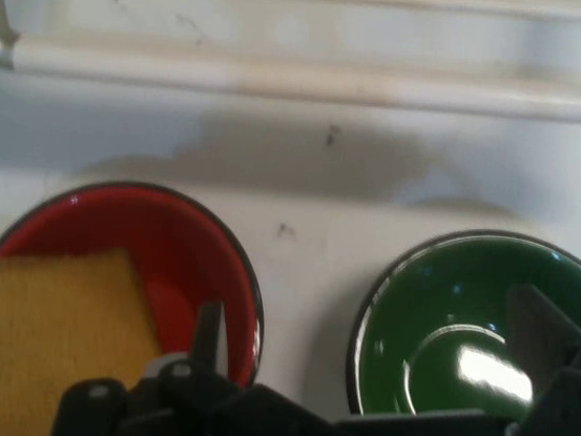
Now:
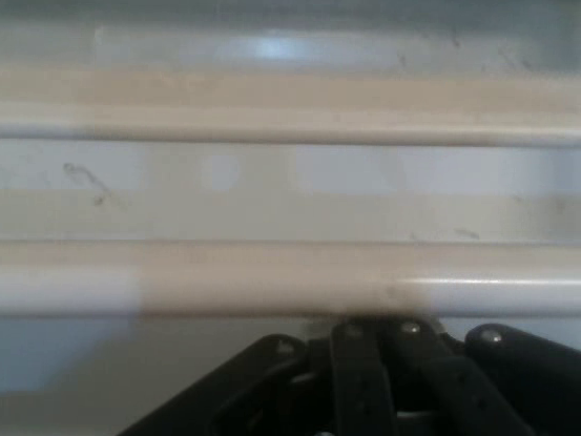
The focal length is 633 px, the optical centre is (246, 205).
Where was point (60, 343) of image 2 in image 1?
[170, 131]
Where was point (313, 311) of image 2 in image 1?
[318, 98]
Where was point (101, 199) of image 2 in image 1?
[199, 41]
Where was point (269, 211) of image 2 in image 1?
[314, 61]
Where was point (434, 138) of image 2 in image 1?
[390, 5]
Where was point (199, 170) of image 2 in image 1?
[268, 28]
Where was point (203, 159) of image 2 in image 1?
[272, 20]
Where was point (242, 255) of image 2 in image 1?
[283, 65]
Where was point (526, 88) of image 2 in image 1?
out of view
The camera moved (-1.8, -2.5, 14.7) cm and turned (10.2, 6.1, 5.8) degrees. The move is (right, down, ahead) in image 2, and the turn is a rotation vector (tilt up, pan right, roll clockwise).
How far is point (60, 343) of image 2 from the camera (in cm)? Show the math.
Match in image 1: (170, 131)
Lens distortion: small
With the camera's turn undone = (170, 131) rotated by (-10.2, -6.1, -5.8) degrees = (99, 255)
Parallax in y = 255 − 343 = -88 px
Pixels from centre = 255 − 205 = 50 px
Depth = (focal length × move down − pixels from centre × move ahead) ÷ parallax = (633 × (-2.5) − 50 × 14.7) ÷ (-88) = (-1582.5 − 735) ÷ (-88) = -2317.5 ÷ (-88) = 26.3 cm
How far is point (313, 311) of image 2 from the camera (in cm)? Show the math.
Match in image 1: (318, 98)
Lens distortion: small
With the camera's turn undone = (318, 98) rotated by (-10.2, -6.1, -5.8) degrees = (244, 209)
Parallax in y = 209 − 311 = -102 px
Pixels from centre = 209 − 205 = 4 px
Depth = (focal length × move down − pixels from centre × move ahead) ÷ parallax = (633 × (-2.5) − 4 × 14.7) ÷ (-102) = (-1582.5 − 58.8) ÷ (-102) = -1641.3 ÷ (-102) = 16.1 cm
